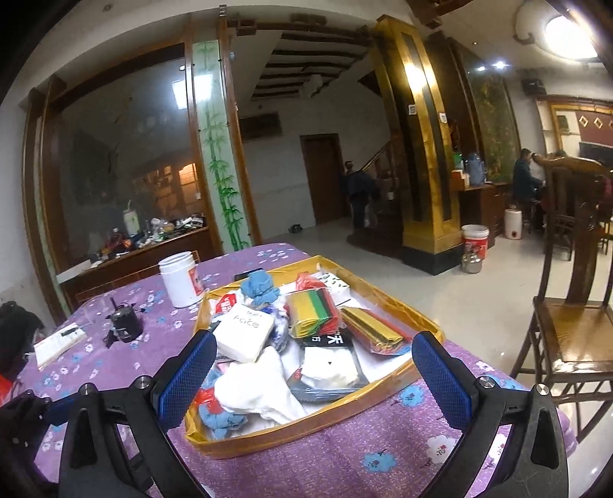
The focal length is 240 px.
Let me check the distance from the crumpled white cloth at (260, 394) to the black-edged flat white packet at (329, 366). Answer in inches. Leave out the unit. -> 2.4
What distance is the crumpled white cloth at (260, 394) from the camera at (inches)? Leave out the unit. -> 6.3
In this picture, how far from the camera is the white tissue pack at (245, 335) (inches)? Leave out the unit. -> 8.4
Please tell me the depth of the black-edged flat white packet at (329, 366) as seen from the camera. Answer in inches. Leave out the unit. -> 7.1
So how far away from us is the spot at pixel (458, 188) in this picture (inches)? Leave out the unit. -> 71.8
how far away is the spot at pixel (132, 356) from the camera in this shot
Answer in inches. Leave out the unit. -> 11.2
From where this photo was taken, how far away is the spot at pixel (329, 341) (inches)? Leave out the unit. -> 8.1
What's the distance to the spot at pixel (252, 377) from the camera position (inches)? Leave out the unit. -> 6.8
